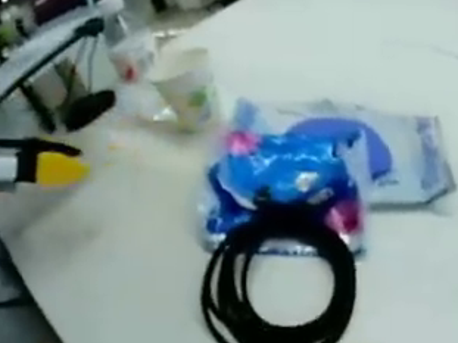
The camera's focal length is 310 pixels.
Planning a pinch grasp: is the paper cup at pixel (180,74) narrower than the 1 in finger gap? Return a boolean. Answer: false
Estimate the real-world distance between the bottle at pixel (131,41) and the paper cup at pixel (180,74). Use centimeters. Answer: 8.7 cm
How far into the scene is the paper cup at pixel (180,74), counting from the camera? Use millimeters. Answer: 287 mm
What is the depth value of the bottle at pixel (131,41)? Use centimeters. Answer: 31.6 cm
